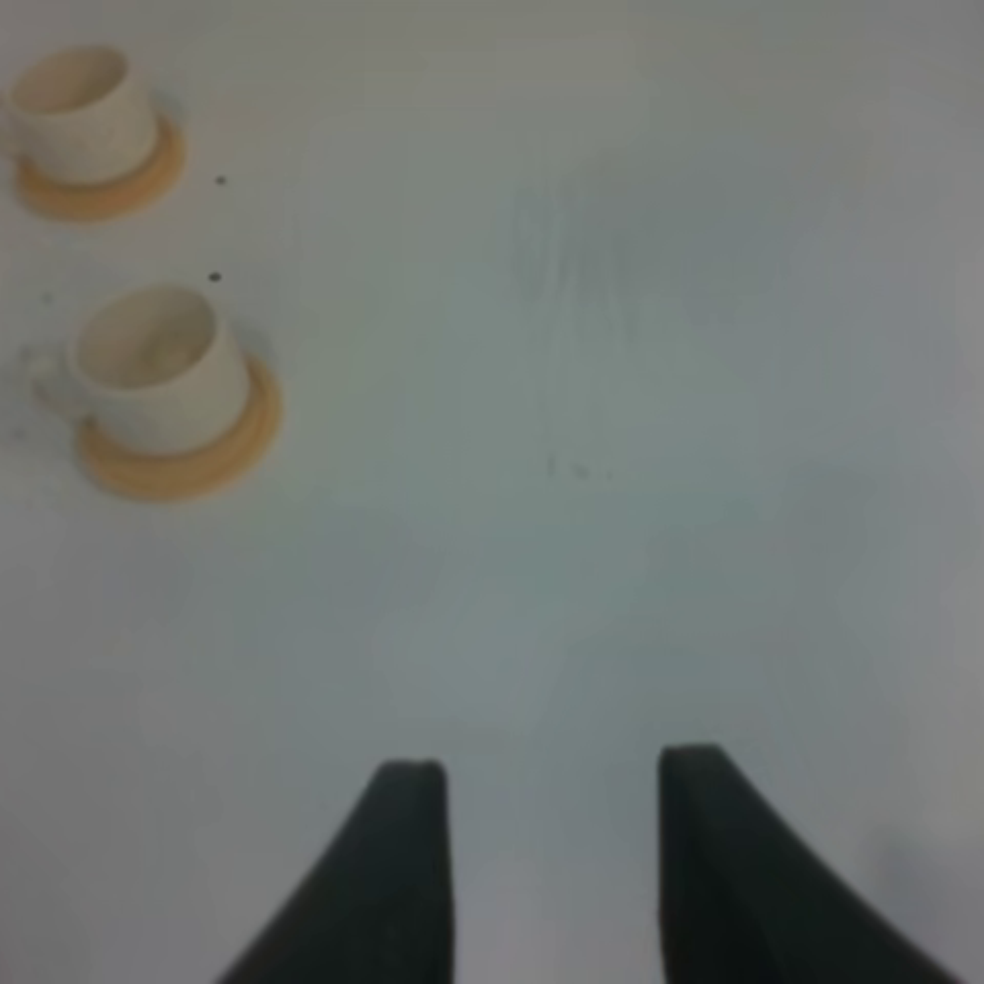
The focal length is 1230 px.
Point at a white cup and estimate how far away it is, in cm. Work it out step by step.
Position in the image: (152, 370)
Edges: (102, 308), (182, 451)
Span in pixels = sqrt((182 - 102)**2 + (451 - 308)**2) = 164 px
Actual span ~ 6.2 cm
Distance from the camera = focal length * actual span / span in pixels = 1230 * 6.2 / 164 = 46.5 cm
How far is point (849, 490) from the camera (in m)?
0.444
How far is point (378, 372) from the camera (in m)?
0.498
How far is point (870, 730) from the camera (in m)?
0.388
